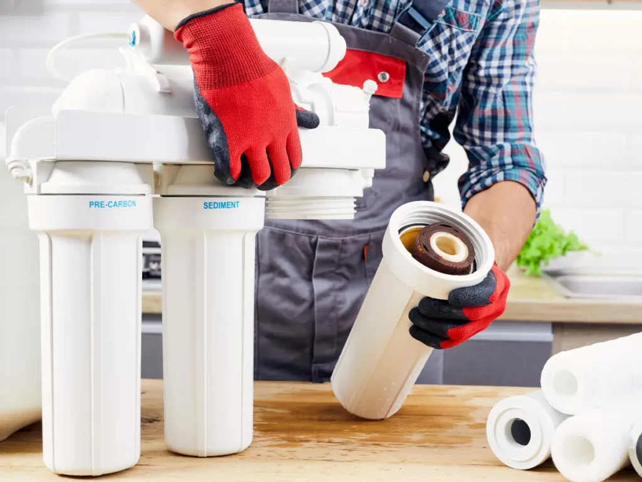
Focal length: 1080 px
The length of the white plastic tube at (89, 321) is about 30.0 cm.
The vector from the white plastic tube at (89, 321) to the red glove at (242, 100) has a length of 26.1 cm.
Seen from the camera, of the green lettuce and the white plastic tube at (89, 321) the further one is the green lettuce.
